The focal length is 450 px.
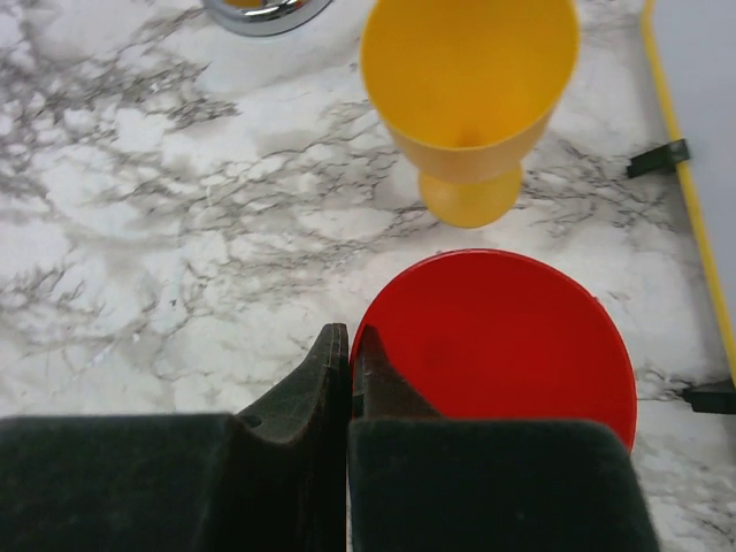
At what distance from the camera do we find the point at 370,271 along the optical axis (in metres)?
0.342

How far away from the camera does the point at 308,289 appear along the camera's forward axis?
0.352 m

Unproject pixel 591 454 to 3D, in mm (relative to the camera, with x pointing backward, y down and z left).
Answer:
(-31, 12, -15)

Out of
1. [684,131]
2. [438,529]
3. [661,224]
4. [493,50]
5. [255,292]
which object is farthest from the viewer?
[255,292]

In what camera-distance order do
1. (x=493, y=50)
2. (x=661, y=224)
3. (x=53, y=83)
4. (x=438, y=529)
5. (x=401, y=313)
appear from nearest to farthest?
(x=438, y=529), (x=401, y=313), (x=493, y=50), (x=661, y=224), (x=53, y=83)

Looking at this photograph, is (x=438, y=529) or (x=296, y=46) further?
(x=296, y=46)

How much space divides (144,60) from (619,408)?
460 millimetres

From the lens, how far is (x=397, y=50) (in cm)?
20.0

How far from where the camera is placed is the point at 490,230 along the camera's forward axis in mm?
325

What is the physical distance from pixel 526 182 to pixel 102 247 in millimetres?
362

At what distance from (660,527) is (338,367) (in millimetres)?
297

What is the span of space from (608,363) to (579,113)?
0.245 m

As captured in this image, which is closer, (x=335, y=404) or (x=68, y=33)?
(x=335, y=404)

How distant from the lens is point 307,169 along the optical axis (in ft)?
1.184

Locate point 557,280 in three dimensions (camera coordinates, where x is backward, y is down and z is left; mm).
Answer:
(-139, 0, -57)

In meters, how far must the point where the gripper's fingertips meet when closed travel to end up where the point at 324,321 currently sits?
0.200

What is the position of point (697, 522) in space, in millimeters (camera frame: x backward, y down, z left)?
(-280, 153, -205)

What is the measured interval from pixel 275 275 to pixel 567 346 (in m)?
0.258

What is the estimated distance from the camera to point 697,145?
26.8 cm

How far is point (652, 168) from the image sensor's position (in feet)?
0.904

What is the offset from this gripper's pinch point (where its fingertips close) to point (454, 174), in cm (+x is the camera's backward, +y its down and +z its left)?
(-5.3, -6.7, -4.3)

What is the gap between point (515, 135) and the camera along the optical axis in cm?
16.6

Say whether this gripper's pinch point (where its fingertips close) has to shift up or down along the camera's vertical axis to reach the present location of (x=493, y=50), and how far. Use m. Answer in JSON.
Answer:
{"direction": "up", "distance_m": 0.131}

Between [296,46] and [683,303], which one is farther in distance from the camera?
[296,46]

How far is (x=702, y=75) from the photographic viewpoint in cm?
26.2

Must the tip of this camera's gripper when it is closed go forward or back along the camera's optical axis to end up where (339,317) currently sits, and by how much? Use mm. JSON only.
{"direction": "forward", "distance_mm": 195}

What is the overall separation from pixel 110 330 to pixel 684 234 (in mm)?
452
